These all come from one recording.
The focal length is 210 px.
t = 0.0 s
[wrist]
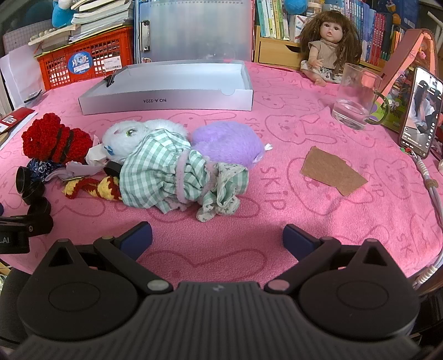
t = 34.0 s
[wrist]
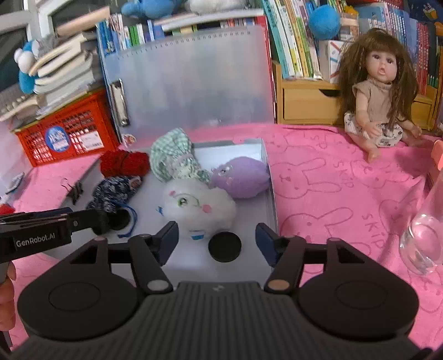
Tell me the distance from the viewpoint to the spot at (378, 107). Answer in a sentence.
It's about 28.7 cm away.
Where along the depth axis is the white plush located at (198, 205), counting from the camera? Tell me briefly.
Maybe 20.7 cm.
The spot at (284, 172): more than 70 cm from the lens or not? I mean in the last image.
no
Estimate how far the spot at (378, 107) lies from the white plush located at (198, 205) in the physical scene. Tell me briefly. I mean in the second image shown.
Roughly 36.7 cm.
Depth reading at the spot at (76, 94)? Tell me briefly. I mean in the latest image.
Somewhere near 33.6 cm.
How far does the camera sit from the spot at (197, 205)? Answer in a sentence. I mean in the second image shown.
It's roughly 20.7 cm from the lens.
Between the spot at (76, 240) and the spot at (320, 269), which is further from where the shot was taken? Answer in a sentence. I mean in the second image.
The spot at (76, 240) is further.
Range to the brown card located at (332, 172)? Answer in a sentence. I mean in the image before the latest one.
It's about 21.0 cm away.
